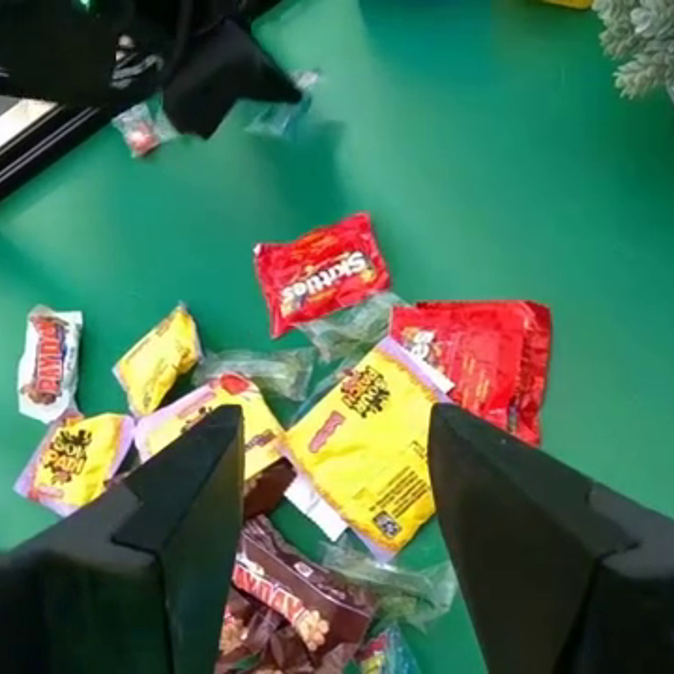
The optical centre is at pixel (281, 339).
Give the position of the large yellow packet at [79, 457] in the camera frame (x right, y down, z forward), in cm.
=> (-12.9, 7.3, 38.7)
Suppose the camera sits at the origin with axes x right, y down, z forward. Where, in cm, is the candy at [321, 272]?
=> (2.5, -4.5, 39.3)
